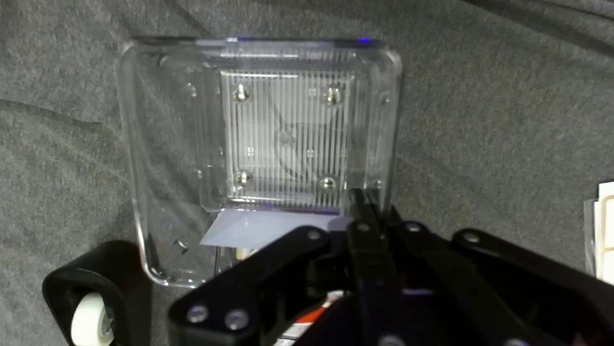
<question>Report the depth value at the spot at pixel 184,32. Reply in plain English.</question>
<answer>That's 0.273 metres.</answer>
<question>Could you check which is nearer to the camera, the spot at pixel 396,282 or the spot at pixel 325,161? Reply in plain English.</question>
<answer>The spot at pixel 396,282 is nearer the lens.</answer>
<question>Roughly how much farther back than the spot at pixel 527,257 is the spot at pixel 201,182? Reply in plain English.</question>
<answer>Around 0.126 metres deeper.</answer>
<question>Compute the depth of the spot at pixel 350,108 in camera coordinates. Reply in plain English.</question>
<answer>Looks like 0.212 metres.</answer>
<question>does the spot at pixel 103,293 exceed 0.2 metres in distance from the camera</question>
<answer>Yes</answer>
